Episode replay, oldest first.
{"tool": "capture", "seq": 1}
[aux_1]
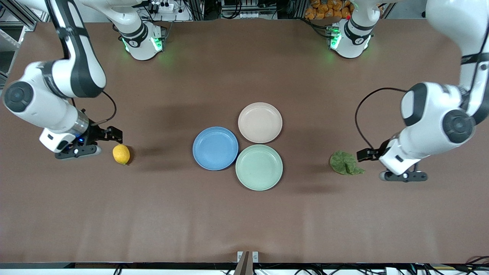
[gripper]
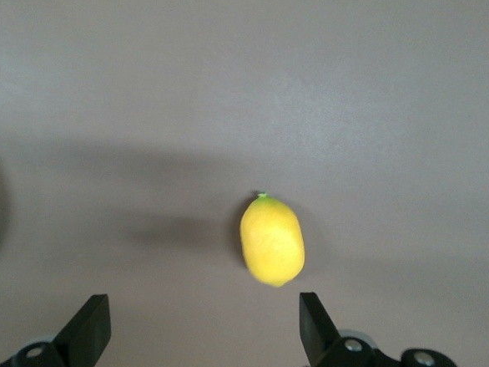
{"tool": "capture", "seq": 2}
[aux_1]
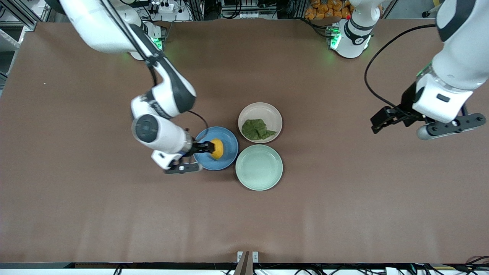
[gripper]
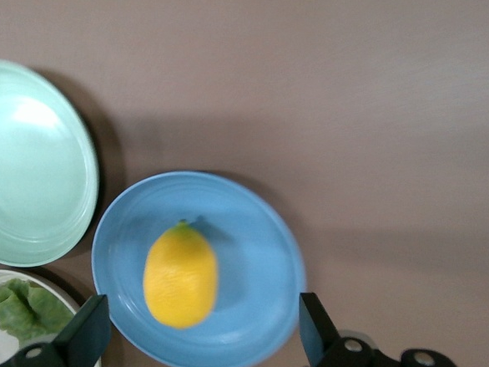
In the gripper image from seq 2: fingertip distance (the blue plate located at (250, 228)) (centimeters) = 13
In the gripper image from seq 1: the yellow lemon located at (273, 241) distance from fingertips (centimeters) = 13
